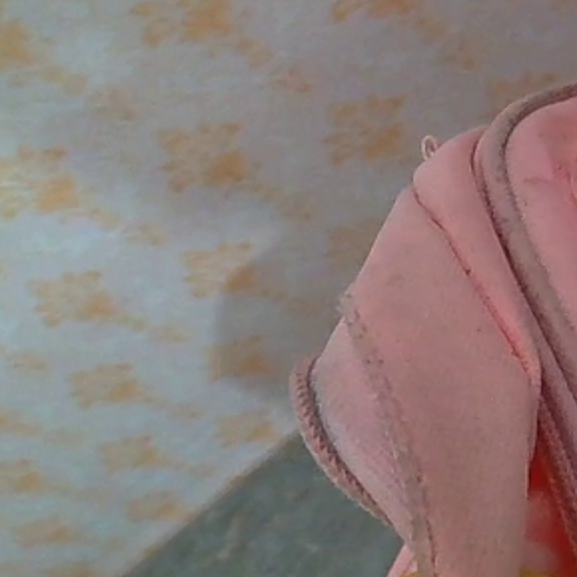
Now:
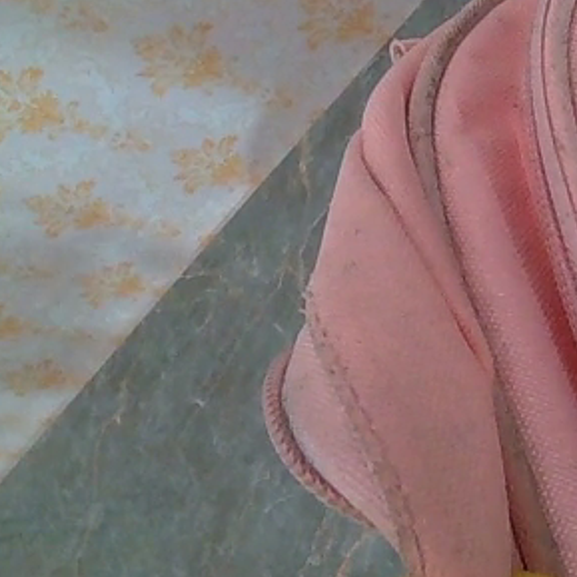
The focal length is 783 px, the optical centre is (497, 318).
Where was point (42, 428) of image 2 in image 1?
[142, 557]
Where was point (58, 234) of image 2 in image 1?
[218, 379]
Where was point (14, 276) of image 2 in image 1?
[169, 412]
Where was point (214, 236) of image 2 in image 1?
hidden
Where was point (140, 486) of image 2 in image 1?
out of view
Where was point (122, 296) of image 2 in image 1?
[251, 440]
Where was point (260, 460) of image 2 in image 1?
out of view
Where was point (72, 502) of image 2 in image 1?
out of view
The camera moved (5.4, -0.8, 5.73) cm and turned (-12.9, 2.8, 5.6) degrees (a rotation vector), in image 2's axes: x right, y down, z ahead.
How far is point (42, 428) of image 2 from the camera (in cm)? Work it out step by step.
In image 1: (142, 557)
Lens distortion: small
Corrected for the turn = (142, 557) rotated by (12.9, -2.8, -5.6) degrees = (129, 411)
Disparity in x = 129 − 42 = 87 px
Pixels from centre = 129 − 497 = -368 px
Depth = (focal length × move right − pixels from centre × move ahead) / disparity = (783 × 5.4 − (-368) × 5.73) / 87 = (4228.2 − (-2108.64)) / 87 = 6336.84 / 87 = 72.8 cm
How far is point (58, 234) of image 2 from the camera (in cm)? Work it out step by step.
In image 1: (218, 379)
Lens distortion: small
Corrected for the turn = (218, 379) rotated by (12.9, -2.8, -5.6) degrees = (172, 231)
Disparity in x = 172 − 58 = 114 px
Pixels from centre = 172 − 497 = -325 px
Depth = (focal length × move right − pixels from centre × move ahead) / disparity = (783 × 5.4 − (-325) × 5.73) / 114 = (4228.2 − (-1862.25)) / 114 = 6090.45 / 114 = 53.4 cm
